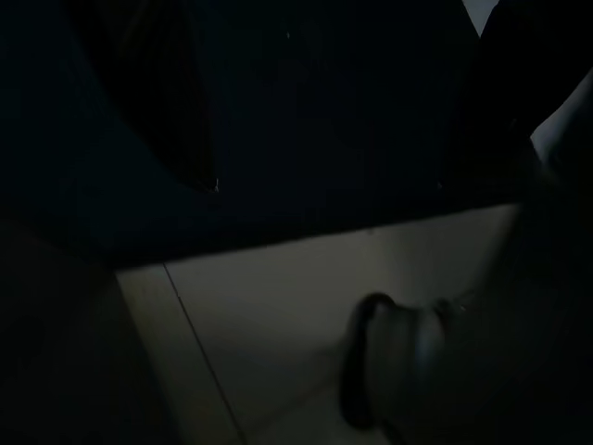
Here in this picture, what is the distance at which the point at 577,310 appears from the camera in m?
0.10

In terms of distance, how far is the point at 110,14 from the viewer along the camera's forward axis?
0.195 ft

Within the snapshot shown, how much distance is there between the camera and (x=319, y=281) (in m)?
0.59

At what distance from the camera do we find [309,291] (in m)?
0.58

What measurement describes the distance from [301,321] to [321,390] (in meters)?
0.11

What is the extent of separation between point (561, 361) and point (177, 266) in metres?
0.50

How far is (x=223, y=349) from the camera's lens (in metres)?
0.54

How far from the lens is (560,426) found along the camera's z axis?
0.09 meters

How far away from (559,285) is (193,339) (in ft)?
1.62

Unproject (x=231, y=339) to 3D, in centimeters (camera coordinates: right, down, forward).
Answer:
(-9.7, 16.3, 53.9)

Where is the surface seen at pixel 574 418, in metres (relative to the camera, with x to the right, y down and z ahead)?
(0.069, 0.047, 0.090)

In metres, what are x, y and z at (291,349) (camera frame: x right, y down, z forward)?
(-0.008, 0.184, 0.558)

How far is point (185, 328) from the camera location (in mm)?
524

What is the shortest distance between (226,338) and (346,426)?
0.23 m

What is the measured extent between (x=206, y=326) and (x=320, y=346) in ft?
0.58

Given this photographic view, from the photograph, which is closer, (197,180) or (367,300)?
(197,180)

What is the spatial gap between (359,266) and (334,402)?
0.703ft

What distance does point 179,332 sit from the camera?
523 mm

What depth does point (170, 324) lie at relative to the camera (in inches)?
20.57
